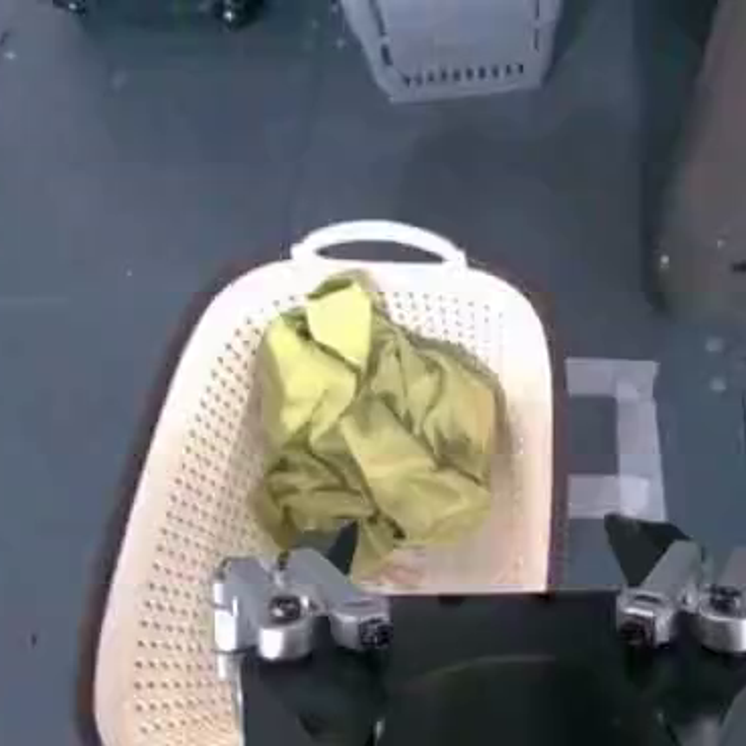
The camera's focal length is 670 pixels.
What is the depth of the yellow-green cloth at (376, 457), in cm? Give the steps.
True size ~ 23.1 cm
Edges: (373, 571), (381, 303)
Size in the image = sqrt((381 - 373)**2 + (571 - 303)**2) = 268 px
Distance = focal length * true size / size in the image = 670 * 23.1 / 268 = 57.8 cm
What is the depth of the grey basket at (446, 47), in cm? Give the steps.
True size ~ 22.2 cm
Edges: (363, 50), (552, 50)
Size in the image = 552 - 363 = 189 px
Distance = focal length * true size / size in the image = 670 * 22.2 / 189 = 78.7 cm
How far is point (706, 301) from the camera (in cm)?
65.5
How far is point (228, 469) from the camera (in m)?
0.55
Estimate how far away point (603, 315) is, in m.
0.70
